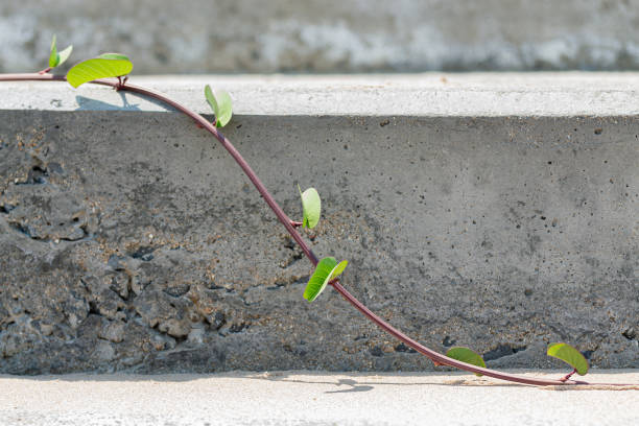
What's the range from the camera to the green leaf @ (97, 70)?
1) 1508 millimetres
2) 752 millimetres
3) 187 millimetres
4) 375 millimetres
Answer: 2
